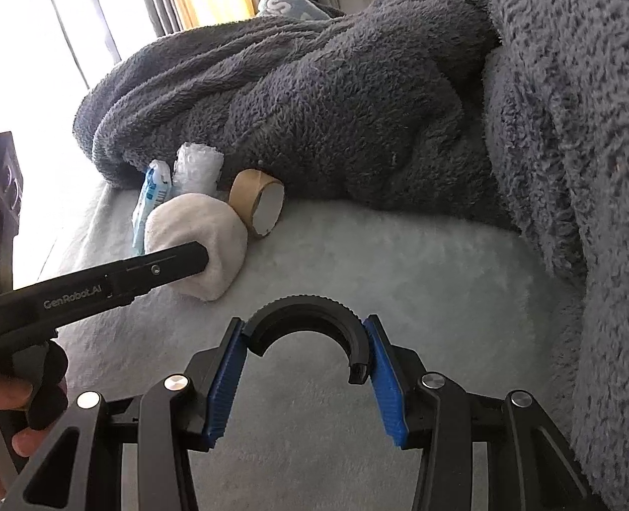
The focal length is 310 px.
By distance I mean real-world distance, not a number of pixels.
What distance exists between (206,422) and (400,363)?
0.193 feet

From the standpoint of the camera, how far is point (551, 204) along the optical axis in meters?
0.08

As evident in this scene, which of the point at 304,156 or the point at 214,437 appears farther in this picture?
the point at 304,156

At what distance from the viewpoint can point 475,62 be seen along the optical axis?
0.18 meters

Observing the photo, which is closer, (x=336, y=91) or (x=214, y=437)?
(x=214, y=437)

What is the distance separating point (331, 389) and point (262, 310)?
56 millimetres

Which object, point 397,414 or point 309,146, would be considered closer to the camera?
point 397,414

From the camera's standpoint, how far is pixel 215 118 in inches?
8.67

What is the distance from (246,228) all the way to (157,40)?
0.928ft

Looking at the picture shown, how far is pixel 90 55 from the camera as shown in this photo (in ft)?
4.82

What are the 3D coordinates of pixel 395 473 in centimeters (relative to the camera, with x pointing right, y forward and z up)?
(3.5, 10.5, -9.3)

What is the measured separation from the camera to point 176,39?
0.893 feet

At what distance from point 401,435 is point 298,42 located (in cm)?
28.3

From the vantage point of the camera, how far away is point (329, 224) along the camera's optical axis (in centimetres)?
22.5

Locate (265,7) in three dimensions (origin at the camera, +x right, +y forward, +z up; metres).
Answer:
(-0.104, 0.516, 0.548)

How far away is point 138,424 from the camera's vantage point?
0.06 m

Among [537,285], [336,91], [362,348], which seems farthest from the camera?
[336,91]

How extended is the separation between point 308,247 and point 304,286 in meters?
0.04

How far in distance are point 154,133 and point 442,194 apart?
9.49 inches

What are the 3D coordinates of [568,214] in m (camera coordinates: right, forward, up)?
(0.081, 0.073, 0.012)

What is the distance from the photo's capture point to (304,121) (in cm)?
19.0

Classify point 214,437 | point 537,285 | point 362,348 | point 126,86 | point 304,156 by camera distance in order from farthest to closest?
1. point 126,86
2. point 304,156
3. point 537,285
4. point 362,348
5. point 214,437

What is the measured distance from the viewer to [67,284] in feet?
0.32
